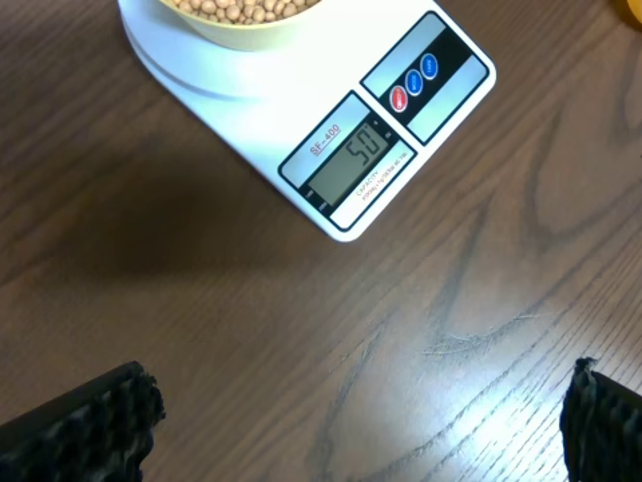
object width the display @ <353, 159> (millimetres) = 20
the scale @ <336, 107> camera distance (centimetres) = 26
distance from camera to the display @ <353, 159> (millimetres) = 261
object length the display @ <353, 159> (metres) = 0.05
